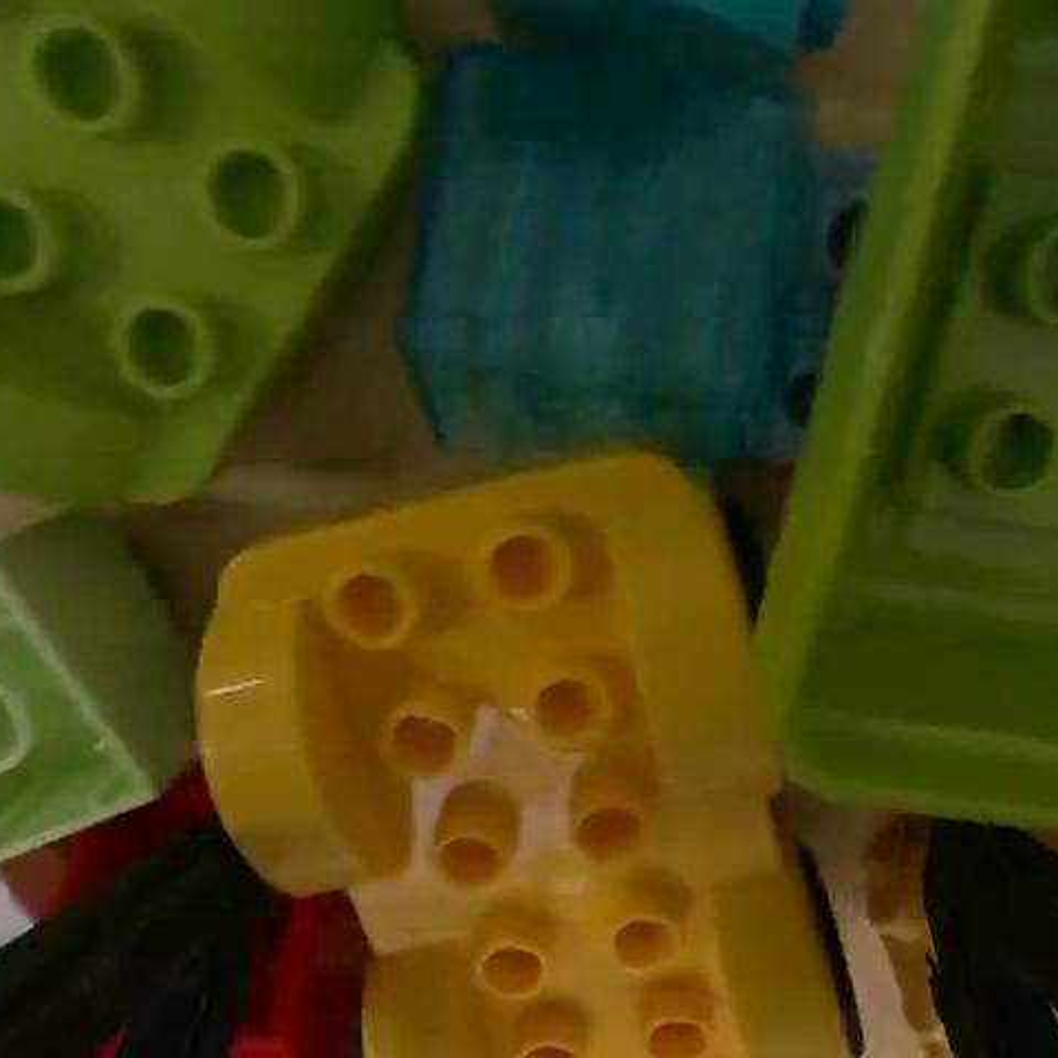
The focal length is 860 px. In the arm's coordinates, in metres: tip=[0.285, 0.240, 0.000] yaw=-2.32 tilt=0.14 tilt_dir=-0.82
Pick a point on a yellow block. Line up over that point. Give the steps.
Yellow block: pixel (521, 726)
Where the gripper would land: (596, 849)
Offset right in the picture ≈ -0.007 m
Offset up in the picture ≈ 0.019 m
Picture right, in the arm's axes = (cos(yaw), sin(yaw)) = (cos(-2.32), sin(-2.32)) = (-0.681, -0.732)
Picture up, in the arm's axes = (-sin(yaw), cos(yaw)) = (0.732, -0.681)
Move = offset right · picture right + offset up · picture up = -0.007 · (-0.681, -0.732) + 0.019 · (0.732, -0.681) = (0.019, -0.008) m
Target = tip + move = (0.285, 0.240) + (0.019, -0.008) = (0.304, 0.232) m
Distance to move = √(0.019² + (-0.008)²) = 0.021 m
Lined up before the move (within 0.02 m)? 0.021 ≥ 0.02, so no
